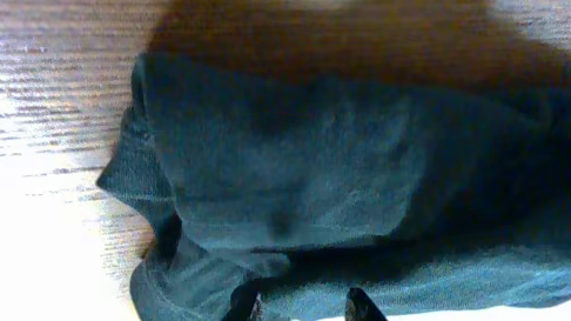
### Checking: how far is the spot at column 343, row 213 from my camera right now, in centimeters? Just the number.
11.0

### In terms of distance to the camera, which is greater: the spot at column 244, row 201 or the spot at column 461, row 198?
spot at column 461, row 198

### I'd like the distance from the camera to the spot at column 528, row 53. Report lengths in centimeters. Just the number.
12.0

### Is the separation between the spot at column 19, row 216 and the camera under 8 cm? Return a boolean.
false

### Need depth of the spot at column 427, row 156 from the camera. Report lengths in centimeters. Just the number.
11.1

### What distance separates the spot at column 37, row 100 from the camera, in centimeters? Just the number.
9.7

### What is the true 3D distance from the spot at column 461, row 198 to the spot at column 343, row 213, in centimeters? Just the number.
4.3

